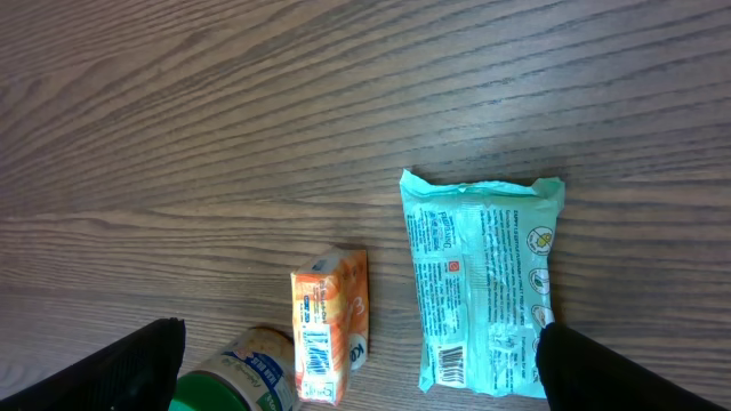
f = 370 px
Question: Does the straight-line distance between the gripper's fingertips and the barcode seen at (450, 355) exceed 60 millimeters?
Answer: Yes.

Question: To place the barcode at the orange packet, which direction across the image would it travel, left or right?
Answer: Left.

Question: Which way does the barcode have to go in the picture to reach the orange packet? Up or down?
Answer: Up.

